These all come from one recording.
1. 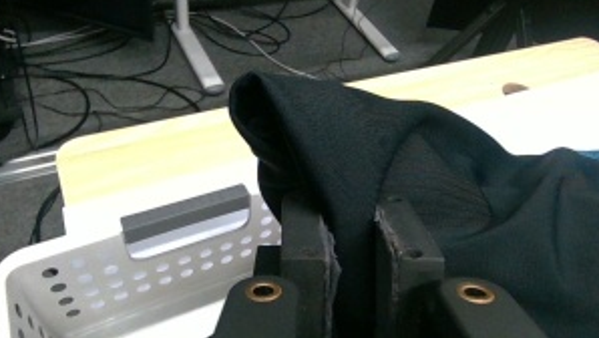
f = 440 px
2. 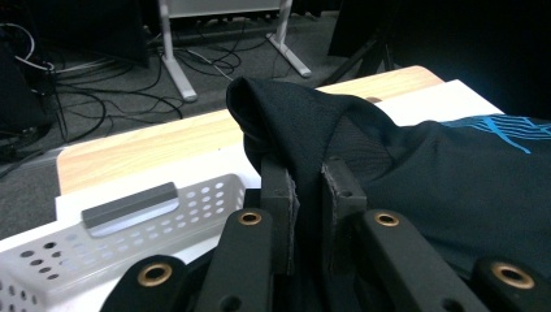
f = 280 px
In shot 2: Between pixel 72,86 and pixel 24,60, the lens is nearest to pixel 24,60.
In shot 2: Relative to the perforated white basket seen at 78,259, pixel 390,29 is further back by 1.270m.
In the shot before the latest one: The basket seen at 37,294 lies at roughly 0.241m from the camera.
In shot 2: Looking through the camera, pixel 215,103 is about 1.451m away.
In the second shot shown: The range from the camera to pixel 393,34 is 1.559m.
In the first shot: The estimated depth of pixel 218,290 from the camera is 0.315m.
